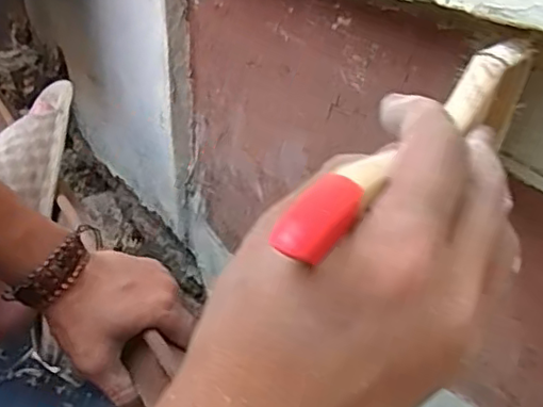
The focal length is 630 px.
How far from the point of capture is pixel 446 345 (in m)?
0.164

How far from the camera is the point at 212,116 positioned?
0.591m

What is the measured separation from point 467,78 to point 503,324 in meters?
0.149

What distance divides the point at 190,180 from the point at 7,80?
55.8cm

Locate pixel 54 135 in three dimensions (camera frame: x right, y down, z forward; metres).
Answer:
(-0.199, -0.061, 0.601)

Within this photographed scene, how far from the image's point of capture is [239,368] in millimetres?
166

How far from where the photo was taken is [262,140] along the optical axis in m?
0.517

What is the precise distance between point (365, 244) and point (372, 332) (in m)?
0.023

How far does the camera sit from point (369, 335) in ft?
0.523

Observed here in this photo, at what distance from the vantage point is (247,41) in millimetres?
508

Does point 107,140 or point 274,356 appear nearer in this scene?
point 274,356

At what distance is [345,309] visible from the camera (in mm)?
160

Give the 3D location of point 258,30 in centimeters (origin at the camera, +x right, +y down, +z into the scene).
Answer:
(-0.9, -13.0, 48.9)

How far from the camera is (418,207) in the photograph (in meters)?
0.165

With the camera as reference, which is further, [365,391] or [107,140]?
[107,140]

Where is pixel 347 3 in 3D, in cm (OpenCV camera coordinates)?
(4.7, -12.0, 38.8)

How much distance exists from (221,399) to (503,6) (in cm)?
17.8

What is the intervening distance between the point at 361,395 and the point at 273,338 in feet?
0.092

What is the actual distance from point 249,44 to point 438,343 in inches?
15.09

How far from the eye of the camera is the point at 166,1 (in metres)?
0.581
